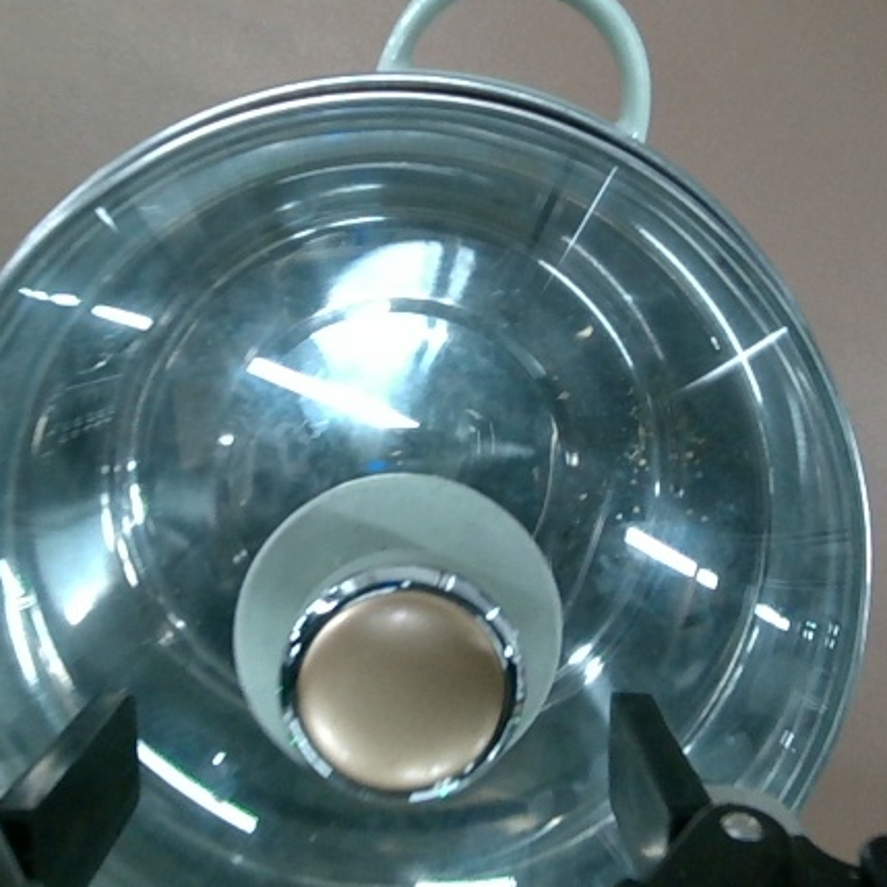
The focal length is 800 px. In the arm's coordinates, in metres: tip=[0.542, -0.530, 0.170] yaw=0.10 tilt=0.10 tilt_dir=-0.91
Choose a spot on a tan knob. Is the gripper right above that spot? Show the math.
Tan knob: pixel (402, 689)
Going straight down, the gripper lands at: (375, 710)
Offset right in the picture: about 0.006 m
Offset up in the picture: about 0.016 m
Picture right, in the arm's axes = (cos(yaw), sin(yaw)) = (cos(0.10), sin(0.10)) = (0.995, 0.100)
Picture up, in the arm's axes = (-sin(yaw), cos(yaw)) = (-0.100, 0.995)
Move = offset right * picture right + offset up * picture up = 0.006 * (0.995, 0.100) + 0.016 * (-0.100, 0.995) = (0.004, 0.017) m
New position = tip + move = (0.542, -0.530) + (0.004, 0.017) = (0.546, -0.513) m
Length of the move = sqrt(0.004^2 + 0.017^2) = 0.017 m
Lined up (within 0.02 m)? 0.017 < 0.02, so yes
